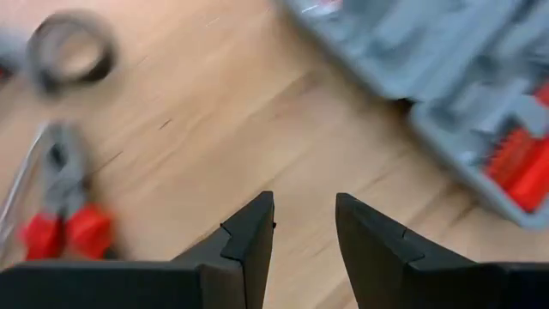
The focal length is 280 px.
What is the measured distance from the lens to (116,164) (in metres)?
0.178

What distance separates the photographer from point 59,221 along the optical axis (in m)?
0.157

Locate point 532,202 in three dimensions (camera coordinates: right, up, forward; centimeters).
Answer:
(17.7, -3.2, 19.0)

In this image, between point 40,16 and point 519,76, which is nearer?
point 40,16

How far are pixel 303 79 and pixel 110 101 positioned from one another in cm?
13.0

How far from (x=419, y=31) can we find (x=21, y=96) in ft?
0.886

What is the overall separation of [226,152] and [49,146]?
0.343ft

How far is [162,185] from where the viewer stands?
18.1cm

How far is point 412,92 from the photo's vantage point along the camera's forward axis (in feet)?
0.601

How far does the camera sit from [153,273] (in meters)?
0.035

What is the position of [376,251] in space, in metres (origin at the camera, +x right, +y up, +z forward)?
(0.025, -0.024, 0.071)

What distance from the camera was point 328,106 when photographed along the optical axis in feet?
0.653

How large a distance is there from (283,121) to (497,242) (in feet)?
0.618

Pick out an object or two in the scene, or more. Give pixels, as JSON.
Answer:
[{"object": "dark ring", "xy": [70, 51]}]

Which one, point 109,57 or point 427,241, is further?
point 109,57

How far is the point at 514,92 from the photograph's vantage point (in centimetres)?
20.7

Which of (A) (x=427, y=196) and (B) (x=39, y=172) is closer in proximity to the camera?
(B) (x=39, y=172)

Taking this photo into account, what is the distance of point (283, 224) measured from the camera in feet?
0.623
